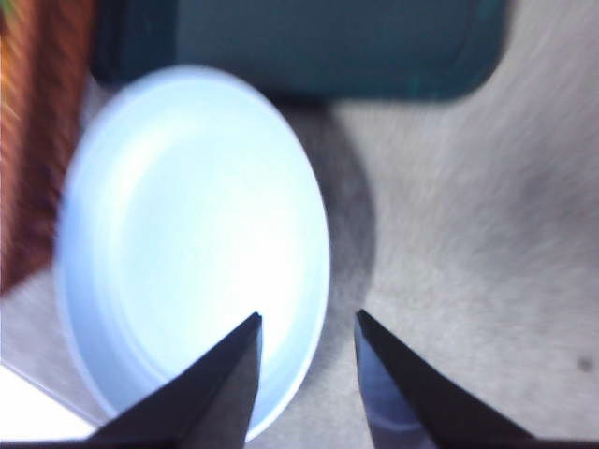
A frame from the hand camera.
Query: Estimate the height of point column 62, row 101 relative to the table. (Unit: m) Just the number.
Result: 0.021
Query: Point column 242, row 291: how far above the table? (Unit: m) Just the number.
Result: 0.000
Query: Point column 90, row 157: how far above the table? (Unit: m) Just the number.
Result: 0.024
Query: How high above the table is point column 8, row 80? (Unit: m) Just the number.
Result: 0.060
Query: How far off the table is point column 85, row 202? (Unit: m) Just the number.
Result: 0.019
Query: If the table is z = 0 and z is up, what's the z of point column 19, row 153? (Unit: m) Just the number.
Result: 0.052
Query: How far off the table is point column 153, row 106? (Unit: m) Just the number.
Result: 0.019
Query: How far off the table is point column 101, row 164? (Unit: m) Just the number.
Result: 0.019
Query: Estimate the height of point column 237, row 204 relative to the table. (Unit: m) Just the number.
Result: 0.000
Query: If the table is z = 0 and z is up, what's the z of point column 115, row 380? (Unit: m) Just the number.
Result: 0.018
